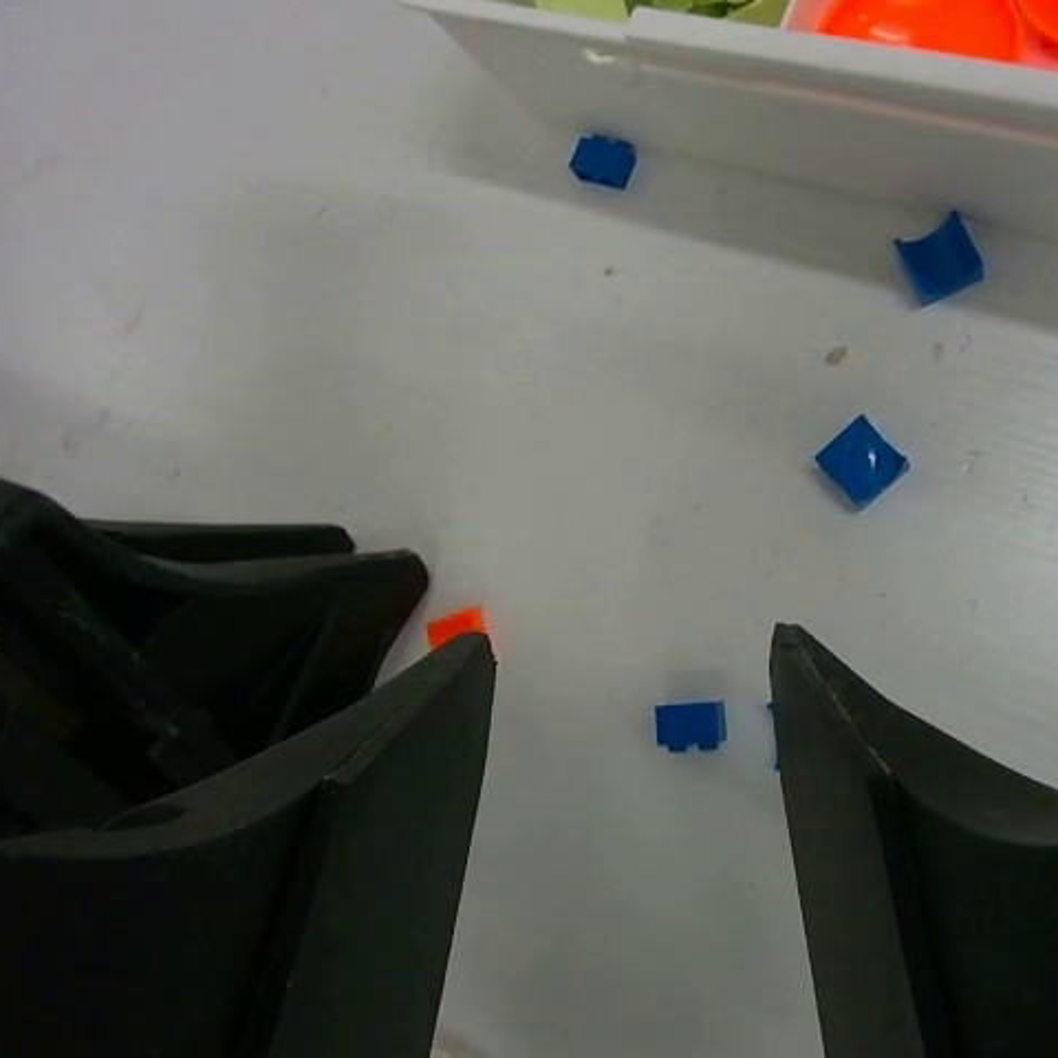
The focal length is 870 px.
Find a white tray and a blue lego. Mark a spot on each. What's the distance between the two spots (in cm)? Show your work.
White tray: pixel (942, 128), depth ≈ 17.3 cm
Blue lego: pixel (691, 721), depth ≈ 21.2 cm
Offset across the image ≈ 13.6 cm
Depth offset = 21.2 - 17.3 = 3.9 cm
Total distance = √(offset across the image² + depth offset²) = √(13.6² + 3.9²) = 14.1 cm
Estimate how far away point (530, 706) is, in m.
0.235
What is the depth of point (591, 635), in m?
0.231
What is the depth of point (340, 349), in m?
0.275
